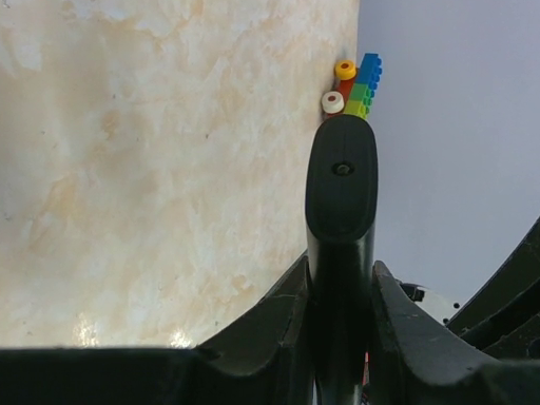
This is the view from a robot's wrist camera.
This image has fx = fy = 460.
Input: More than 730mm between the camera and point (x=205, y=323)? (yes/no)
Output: no
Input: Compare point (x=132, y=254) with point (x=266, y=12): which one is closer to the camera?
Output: point (x=132, y=254)
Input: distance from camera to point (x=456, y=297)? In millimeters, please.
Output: 812
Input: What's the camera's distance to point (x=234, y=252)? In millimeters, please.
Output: 417
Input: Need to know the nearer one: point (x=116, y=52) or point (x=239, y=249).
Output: point (x=116, y=52)
